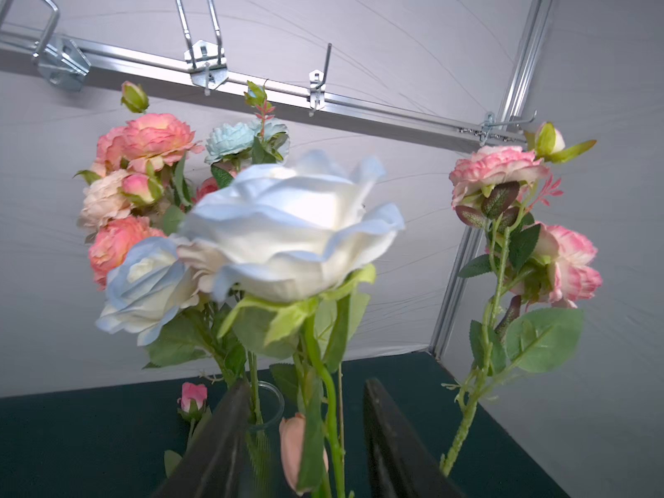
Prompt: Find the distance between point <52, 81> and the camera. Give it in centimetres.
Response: 33.3 centimetres

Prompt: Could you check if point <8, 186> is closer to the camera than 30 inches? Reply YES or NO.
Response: YES

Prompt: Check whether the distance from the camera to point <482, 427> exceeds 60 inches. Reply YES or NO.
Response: NO

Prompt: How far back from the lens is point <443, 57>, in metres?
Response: 0.586 metres

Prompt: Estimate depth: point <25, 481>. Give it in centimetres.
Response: 37.4 centimetres

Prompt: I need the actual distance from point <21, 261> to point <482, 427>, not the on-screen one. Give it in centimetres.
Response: 93.4 centimetres

